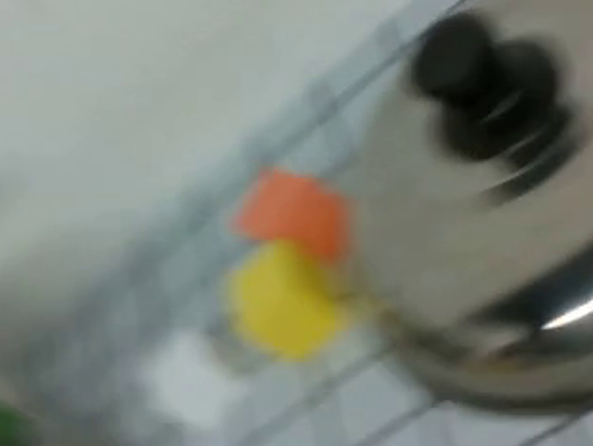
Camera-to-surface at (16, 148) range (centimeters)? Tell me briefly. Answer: The camera is separated from the surface at (16, 148) by 64cm.
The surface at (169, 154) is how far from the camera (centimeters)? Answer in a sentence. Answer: In camera coordinates, the surface at (169, 154) has a depth of 68cm.
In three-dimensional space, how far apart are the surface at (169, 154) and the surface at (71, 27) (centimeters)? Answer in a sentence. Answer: The estimated distance from the surface at (71, 27) to the surface at (169, 154) is 11cm.
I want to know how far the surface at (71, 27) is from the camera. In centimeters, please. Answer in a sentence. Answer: The estimated depth of the surface at (71, 27) from the camera is 61cm.
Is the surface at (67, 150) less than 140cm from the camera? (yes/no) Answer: yes
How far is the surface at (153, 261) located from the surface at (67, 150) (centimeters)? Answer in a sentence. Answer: The Euclidean distance from the surface at (153, 261) to the surface at (67, 150) measures 9cm.
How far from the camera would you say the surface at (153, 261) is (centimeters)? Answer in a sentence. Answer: The z-distance from the camera to the surface at (153, 261) is 69cm.
